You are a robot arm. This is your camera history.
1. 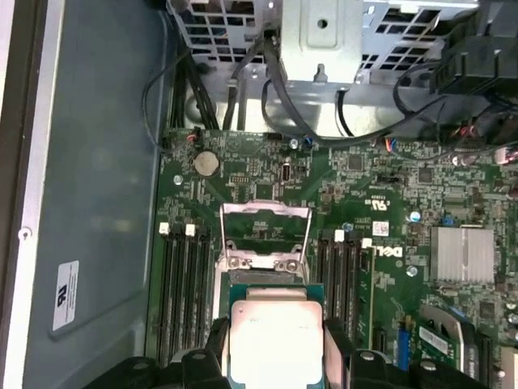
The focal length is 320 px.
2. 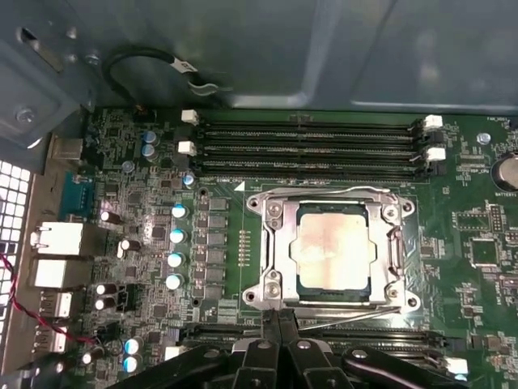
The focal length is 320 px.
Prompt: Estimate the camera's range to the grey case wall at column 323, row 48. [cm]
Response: 15.5 centimeters

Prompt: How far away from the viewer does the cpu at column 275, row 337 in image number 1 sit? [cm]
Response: 14.6 centimeters

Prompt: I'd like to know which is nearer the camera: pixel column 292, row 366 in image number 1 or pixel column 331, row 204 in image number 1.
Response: Pixel column 292, row 366 in image number 1

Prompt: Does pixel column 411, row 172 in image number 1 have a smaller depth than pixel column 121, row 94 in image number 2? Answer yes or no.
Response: No

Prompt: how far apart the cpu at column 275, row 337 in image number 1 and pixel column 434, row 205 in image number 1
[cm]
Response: 18.8 centimeters

